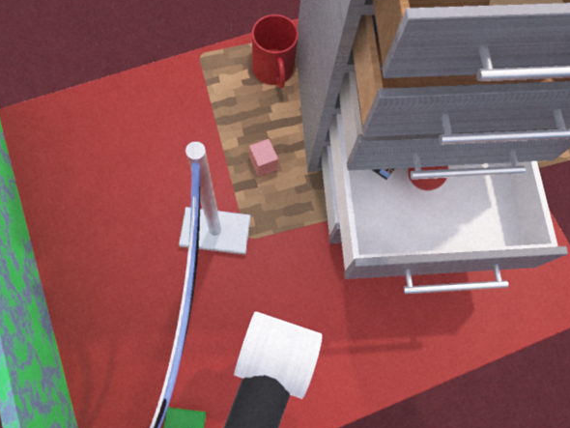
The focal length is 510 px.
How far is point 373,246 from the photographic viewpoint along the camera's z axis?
2.688 feet

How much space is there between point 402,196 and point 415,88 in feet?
1.045

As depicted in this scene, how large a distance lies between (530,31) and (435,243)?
16.18 inches

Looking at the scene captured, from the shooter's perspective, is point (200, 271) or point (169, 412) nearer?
point (169, 412)

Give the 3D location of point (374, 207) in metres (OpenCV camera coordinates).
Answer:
(0.146, -0.011, 0.841)

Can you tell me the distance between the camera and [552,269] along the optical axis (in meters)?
0.963

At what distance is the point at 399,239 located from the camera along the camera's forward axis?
2.710 ft

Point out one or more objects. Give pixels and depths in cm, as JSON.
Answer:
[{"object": "mug", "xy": [275, 40], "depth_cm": 104.7}, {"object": "block", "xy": [263, 157], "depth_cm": 94.5}]

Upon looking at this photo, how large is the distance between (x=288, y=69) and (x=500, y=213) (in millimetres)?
480

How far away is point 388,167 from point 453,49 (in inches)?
10.30

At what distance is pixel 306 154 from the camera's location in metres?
0.990

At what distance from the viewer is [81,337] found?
2.869 feet

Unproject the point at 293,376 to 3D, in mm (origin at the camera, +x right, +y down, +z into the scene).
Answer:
(7, 132, 417)

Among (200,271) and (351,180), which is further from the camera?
(200,271)

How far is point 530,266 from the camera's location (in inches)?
31.82

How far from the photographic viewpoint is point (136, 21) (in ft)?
6.251

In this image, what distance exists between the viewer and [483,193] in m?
0.860
